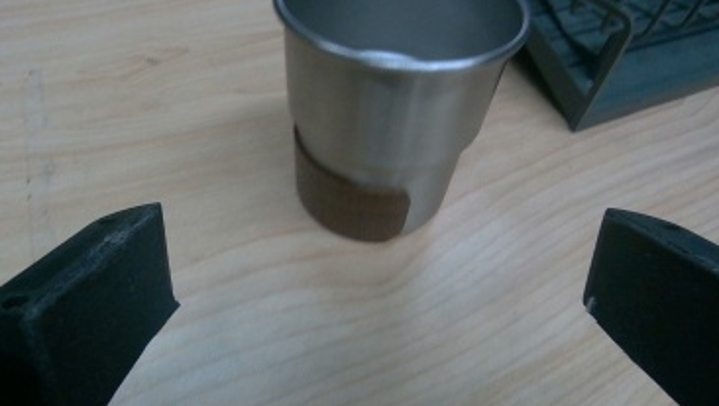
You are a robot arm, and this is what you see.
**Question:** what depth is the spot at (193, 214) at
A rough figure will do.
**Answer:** 7 inches

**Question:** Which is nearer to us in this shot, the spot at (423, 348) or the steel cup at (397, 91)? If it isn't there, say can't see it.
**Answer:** the steel cup at (397, 91)

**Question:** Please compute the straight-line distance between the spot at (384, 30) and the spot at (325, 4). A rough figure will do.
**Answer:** 1 inch

